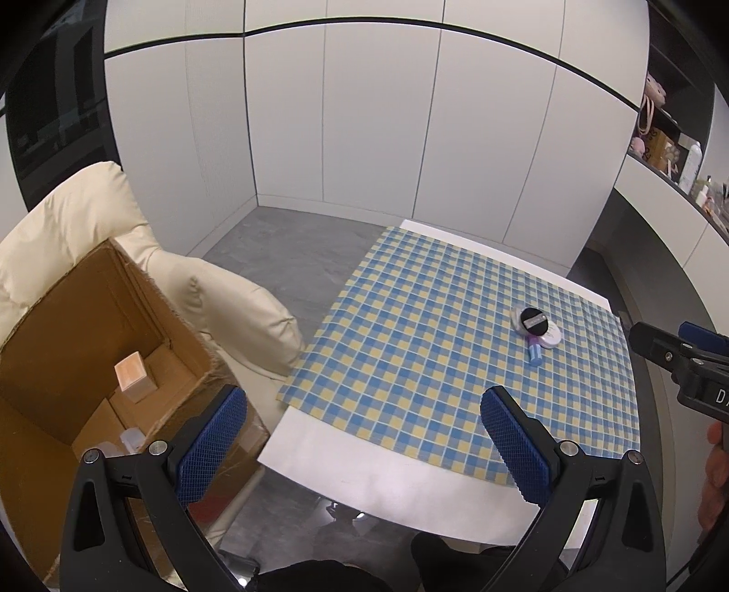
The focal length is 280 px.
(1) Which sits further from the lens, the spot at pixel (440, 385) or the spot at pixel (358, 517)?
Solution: The spot at pixel (358, 517)
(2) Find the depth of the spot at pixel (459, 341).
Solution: 0.387 m
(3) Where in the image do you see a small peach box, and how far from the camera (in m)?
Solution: (132, 376), 0.288 m
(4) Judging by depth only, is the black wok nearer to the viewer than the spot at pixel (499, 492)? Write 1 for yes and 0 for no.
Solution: No black wok in view, so I can't say.
